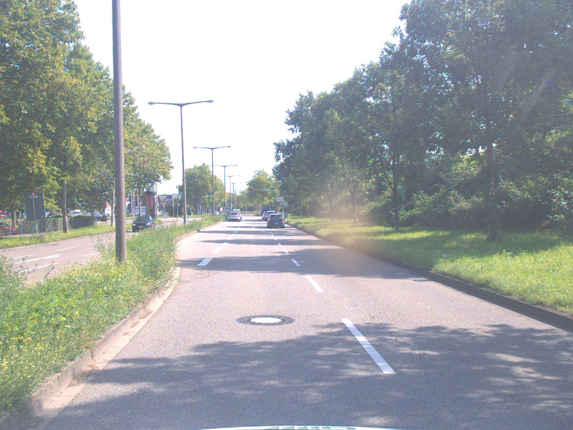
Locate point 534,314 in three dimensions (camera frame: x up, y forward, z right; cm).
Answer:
(-148, 906, 387)

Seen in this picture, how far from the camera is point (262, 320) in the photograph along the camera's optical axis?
8369 millimetres

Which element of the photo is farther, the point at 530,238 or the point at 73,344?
the point at 530,238

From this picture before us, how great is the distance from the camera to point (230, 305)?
9668mm

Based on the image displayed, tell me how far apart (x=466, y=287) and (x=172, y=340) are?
23.7ft

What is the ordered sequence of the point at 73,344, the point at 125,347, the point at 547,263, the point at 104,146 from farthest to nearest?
the point at 104,146 > the point at 547,263 > the point at 125,347 > the point at 73,344

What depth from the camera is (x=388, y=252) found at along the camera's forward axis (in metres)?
20.0

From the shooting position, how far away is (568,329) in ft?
26.0

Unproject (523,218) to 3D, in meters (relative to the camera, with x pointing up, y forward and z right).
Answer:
(-0.13, 24.80, 10.13)

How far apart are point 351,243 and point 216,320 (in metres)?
19.5

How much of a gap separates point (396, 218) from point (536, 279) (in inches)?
1023

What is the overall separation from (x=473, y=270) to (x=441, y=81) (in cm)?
858

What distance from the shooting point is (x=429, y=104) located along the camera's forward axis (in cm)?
2015

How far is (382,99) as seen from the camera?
32990 mm

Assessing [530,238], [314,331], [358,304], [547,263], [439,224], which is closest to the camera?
[314,331]

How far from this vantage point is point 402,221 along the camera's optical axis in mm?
40373

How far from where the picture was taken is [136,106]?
145 feet

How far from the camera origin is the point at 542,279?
999cm

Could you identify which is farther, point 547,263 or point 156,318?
point 547,263

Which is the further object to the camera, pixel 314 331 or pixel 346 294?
pixel 346 294

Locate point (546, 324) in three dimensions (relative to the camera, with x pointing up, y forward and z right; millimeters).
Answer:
(-1472, 8240, 3682)

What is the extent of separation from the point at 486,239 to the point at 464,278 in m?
9.21

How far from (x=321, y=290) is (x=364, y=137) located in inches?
1068
